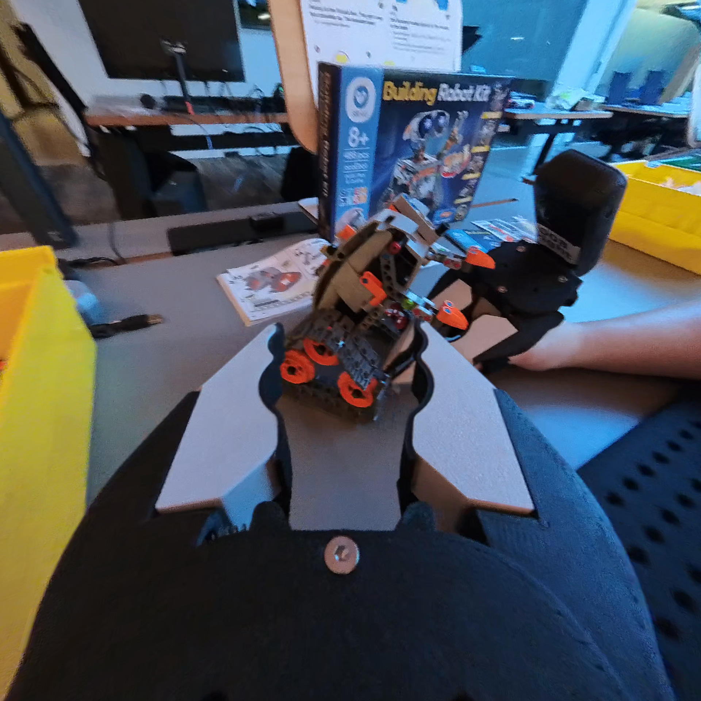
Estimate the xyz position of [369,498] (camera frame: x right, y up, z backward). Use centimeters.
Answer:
(1.4, -10.7, -21.2)

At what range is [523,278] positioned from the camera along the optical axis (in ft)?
0.766

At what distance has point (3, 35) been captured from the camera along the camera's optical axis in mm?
3367

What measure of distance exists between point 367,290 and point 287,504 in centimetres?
16.1

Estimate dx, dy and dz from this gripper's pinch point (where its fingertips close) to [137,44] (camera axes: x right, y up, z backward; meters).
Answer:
(-0.822, 1.166, -0.983)

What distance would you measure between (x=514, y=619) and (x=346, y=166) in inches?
19.02

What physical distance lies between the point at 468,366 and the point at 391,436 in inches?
6.37

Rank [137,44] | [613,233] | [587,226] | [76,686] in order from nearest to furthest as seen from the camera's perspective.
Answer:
[76,686] < [587,226] < [613,233] < [137,44]

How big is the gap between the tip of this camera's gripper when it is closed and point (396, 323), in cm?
14.1

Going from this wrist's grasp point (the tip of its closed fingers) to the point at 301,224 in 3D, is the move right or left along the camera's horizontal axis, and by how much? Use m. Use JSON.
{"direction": "left", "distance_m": 0.093}

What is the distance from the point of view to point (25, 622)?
0.125 m

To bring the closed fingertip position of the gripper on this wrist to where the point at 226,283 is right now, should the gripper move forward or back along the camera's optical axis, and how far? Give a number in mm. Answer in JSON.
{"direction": "forward", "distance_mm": 249}

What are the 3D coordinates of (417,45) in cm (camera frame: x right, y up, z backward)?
(10.9, 49.5, -47.7)

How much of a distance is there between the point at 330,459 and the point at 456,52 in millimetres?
698

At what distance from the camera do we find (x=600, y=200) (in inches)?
6.19

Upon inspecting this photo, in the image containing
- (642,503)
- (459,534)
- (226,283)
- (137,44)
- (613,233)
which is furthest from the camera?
(137,44)

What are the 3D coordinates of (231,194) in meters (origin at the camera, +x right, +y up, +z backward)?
(-1.120, 1.463, -2.764)

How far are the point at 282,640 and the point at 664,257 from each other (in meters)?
0.764

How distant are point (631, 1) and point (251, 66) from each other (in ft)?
17.895

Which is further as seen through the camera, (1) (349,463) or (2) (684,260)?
(2) (684,260)

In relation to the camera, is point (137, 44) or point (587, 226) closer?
point (587, 226)

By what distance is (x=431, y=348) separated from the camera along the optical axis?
111 millimetres

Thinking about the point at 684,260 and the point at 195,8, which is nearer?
the point at 684,260

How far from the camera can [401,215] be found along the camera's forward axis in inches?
7.74

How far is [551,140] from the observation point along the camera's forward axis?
270.6 centimetres

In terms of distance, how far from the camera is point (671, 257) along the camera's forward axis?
0.508 metres

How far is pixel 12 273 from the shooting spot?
0.798 feet
